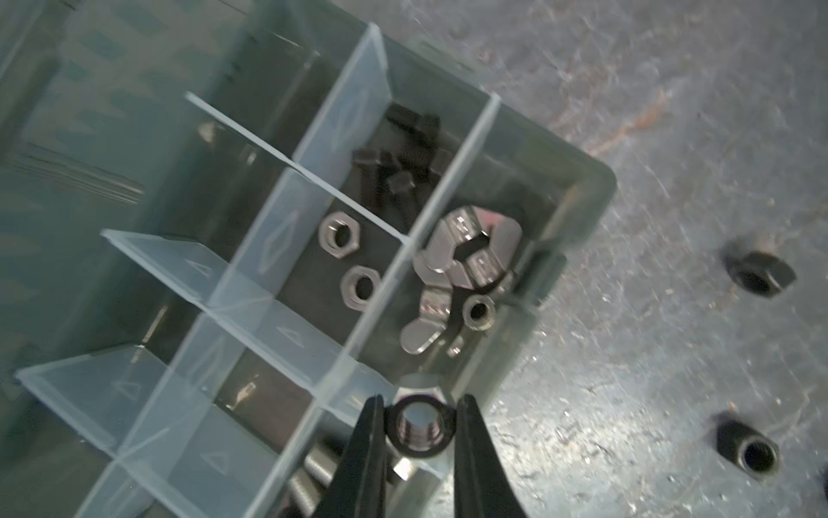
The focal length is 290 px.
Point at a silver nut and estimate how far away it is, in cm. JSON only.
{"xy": [337, 227], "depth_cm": 17.9}
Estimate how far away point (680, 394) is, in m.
0.17
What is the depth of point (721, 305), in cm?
16.8
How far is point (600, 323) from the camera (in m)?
0.17
